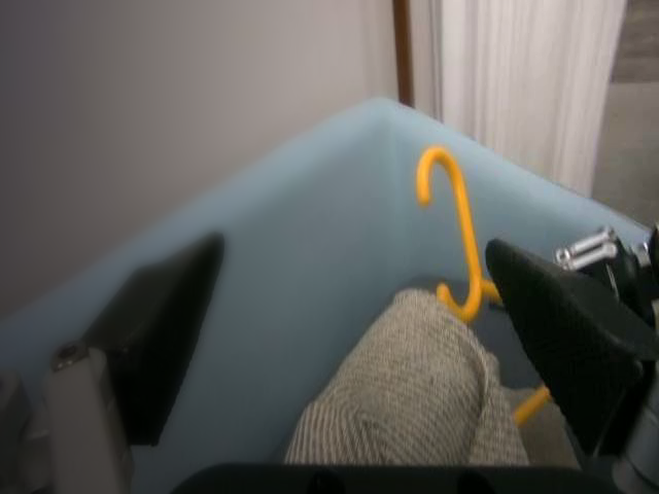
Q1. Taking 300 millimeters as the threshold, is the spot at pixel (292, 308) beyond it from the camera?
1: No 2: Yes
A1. 2

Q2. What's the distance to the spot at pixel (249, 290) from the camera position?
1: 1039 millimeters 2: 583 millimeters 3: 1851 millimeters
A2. 2

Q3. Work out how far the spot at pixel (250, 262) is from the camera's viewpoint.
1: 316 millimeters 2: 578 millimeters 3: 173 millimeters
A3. 2

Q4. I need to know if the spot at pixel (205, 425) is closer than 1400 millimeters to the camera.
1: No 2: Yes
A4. 2

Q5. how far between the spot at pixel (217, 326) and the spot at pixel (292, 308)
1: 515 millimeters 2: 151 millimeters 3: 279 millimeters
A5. 2

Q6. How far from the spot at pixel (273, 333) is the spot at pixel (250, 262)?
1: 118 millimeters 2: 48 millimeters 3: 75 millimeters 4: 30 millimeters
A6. 1

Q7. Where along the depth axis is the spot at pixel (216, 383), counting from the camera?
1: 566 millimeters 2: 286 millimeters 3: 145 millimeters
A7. 1

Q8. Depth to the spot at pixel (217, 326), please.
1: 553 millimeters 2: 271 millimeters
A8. 1

